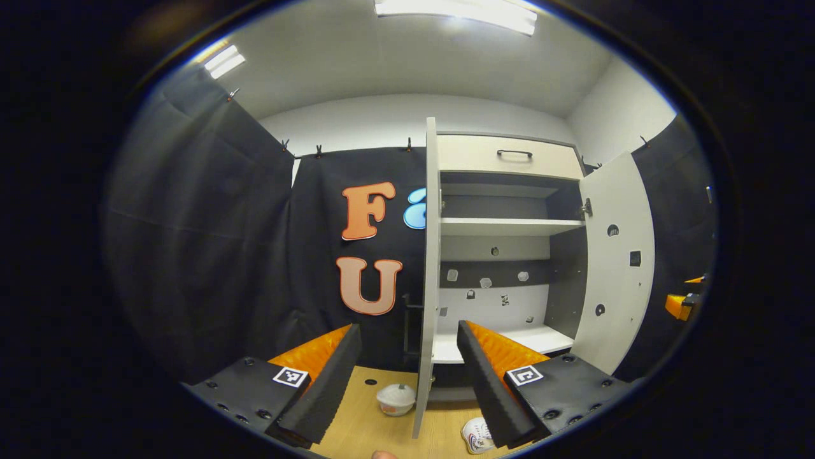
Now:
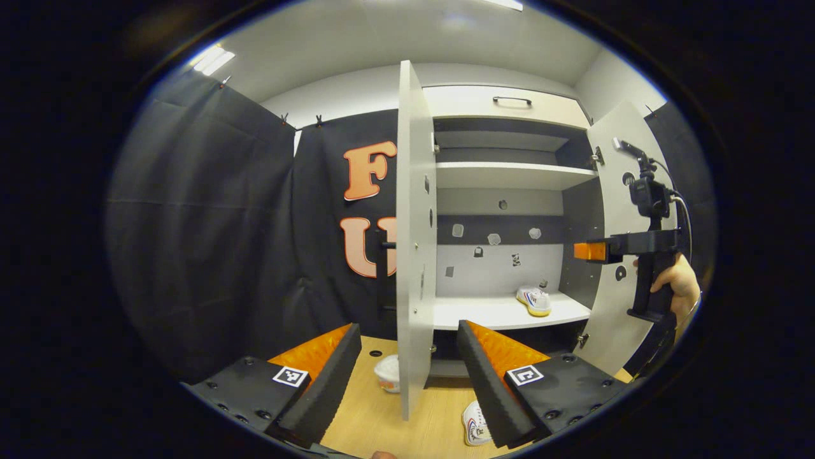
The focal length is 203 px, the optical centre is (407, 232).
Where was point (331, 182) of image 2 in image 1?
[328, 219]
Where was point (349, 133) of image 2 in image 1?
[348, 169]
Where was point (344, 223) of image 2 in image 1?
[340, 262]
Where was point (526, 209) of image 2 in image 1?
[516, 254]
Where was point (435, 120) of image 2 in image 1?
[443, 173]
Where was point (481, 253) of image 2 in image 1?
[473, 295]
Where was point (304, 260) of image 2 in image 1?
[298, 292]
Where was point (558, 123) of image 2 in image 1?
[554, 177]
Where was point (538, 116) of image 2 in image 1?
[537, 171]
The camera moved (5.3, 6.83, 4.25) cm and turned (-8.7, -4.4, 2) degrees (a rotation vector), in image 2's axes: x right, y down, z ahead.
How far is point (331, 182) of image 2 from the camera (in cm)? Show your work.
Match in image 1: (328, 219)
Lens distortion: too large to triangulate
Depth by eye ≈ 96.8 cm
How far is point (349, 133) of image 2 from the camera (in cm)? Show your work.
Match in image 1: (348, 169)
Lens distortion: too large to triangulate
Depth by eye ≈ 94.9 cm
